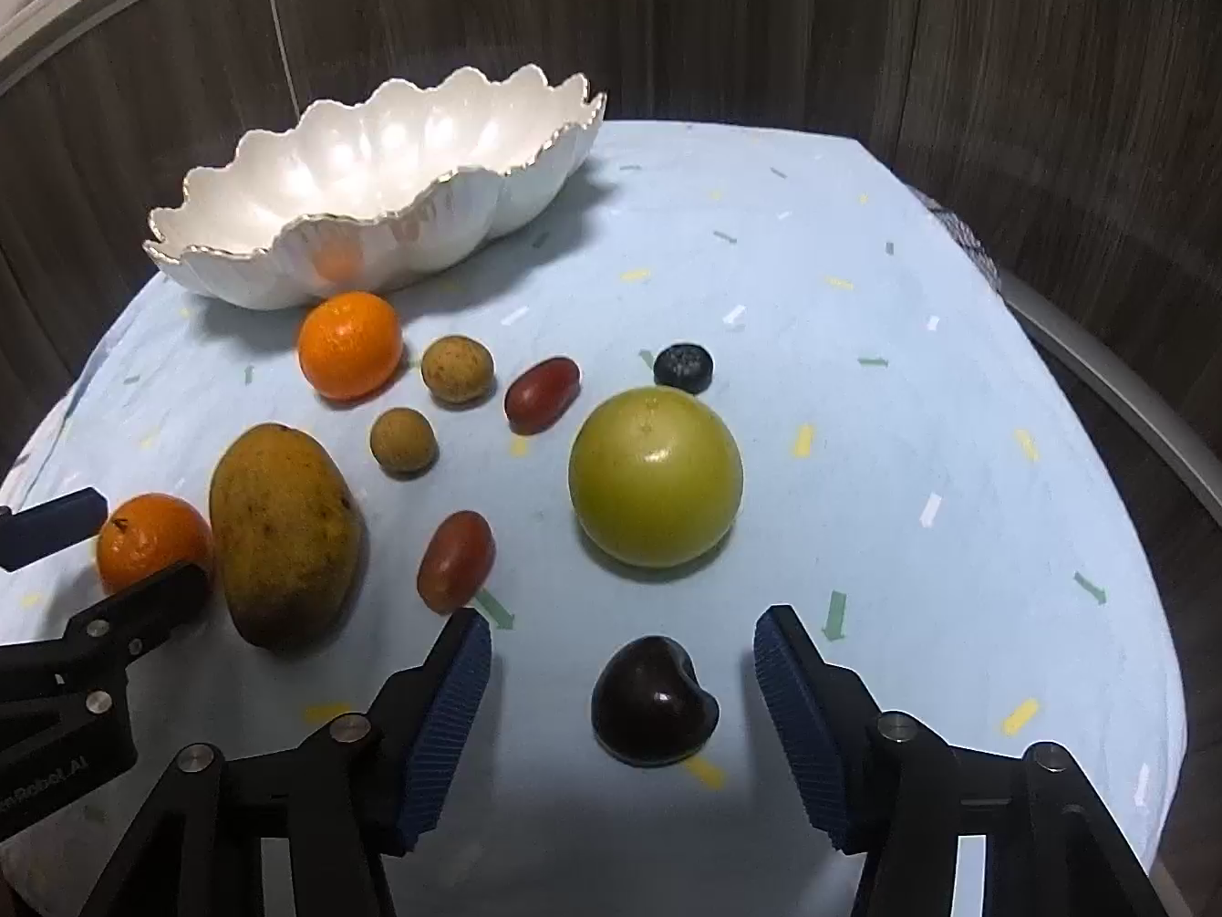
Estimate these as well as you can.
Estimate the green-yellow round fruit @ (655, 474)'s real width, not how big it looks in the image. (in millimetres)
45 mm
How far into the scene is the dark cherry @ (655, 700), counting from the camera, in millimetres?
113 mm
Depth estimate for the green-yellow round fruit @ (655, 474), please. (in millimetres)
133 mm
